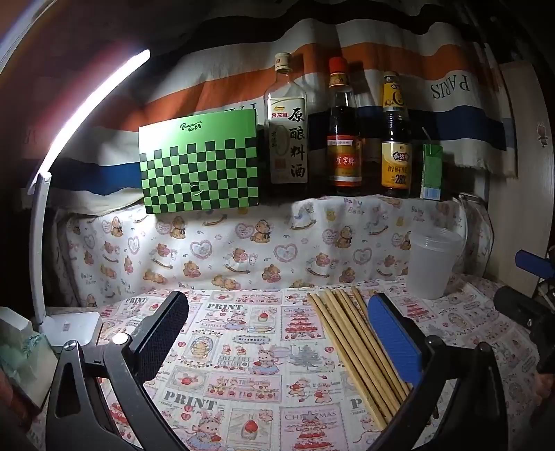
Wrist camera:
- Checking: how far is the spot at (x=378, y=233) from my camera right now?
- Roughly 33.6 centimetres from the viewpoint.
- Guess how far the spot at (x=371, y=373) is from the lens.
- 16.6 centimetres from the camera.
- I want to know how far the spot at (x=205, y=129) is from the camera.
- Looks like 24.9 centimetres.
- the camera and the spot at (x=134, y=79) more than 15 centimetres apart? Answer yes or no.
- Yes
